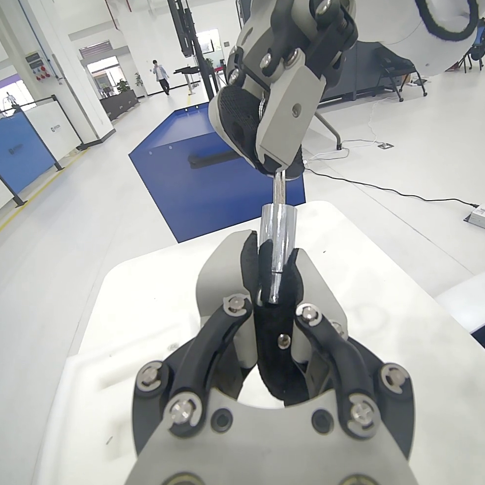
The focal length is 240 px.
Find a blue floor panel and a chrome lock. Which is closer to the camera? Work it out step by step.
Blue floor panel: pixel (180, 159), depth ≈ 56.0 cm
Chrome lock: pixel (279, 227), depth ≈ 12.2 cm
Compare the depths: 12.2 < 56.0
Closer to the camera: chrome lock
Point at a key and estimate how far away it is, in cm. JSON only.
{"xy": [279, 188], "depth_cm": 12.8}
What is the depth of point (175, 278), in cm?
51.3
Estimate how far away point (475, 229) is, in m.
1.301
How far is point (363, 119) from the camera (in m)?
3.146
